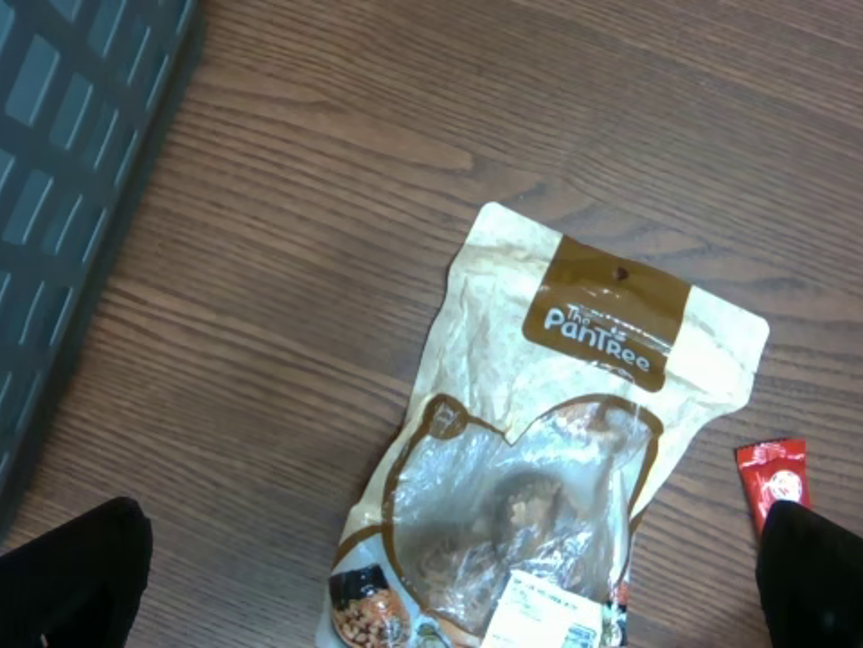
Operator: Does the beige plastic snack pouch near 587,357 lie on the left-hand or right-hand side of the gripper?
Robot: right
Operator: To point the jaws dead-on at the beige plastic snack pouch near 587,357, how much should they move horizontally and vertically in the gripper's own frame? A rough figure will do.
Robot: 0.06 m to the right / 0.06 m down
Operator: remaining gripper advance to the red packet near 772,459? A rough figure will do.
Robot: 0.16 m
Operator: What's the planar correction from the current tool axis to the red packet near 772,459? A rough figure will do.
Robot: 0.16 m to the right / 0.12 m down
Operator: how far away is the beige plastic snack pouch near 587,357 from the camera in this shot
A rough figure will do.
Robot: 0.27 m
